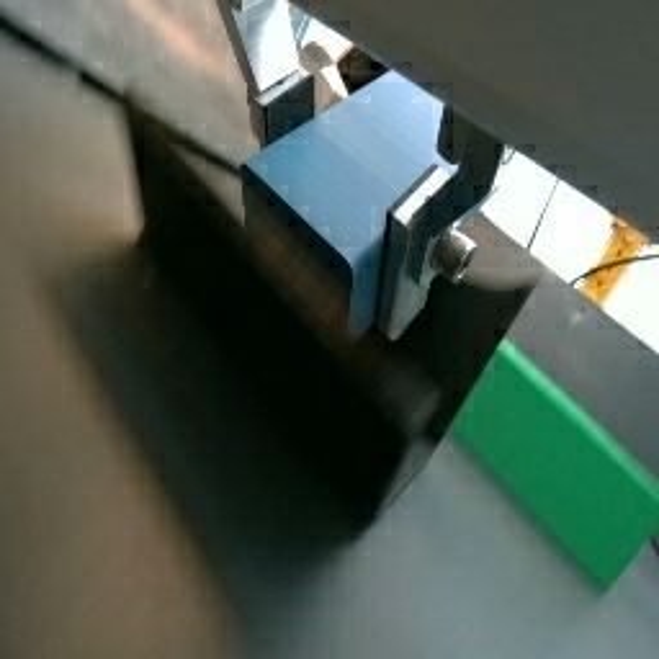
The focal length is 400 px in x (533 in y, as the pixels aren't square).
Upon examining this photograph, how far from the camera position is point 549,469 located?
0.721 ft

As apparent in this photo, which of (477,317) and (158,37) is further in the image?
(158,37)

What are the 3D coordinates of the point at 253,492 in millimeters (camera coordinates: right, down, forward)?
(-16, 29, 96)

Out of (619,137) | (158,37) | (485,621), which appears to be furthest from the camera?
(158,37)

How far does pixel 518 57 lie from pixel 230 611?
0.275 ft

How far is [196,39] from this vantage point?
377mm

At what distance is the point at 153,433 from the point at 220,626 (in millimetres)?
36

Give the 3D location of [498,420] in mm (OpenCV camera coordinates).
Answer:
(101, 39, 230)

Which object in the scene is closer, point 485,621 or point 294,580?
point 294,580

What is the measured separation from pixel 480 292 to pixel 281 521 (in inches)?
4.50

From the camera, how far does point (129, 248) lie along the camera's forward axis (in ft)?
0.48

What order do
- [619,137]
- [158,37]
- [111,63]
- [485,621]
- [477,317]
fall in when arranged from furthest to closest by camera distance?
[158,37] > [111,63] > [477,317] > [485,621] > [619,137]

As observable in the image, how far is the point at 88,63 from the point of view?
0.27 metres

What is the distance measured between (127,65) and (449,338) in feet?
0.93

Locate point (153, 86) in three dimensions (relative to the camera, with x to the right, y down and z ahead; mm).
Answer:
(-136, -147, 320)

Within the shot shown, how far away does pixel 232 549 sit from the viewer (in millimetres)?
81

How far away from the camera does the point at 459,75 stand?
0.223 feet

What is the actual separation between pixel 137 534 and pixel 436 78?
8.0cm

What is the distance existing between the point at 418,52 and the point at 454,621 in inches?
4.25

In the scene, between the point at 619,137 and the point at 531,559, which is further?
the point at 531,559

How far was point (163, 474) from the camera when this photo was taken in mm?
83

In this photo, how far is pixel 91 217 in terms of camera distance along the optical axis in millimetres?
143

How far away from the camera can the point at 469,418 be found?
0.774 ft
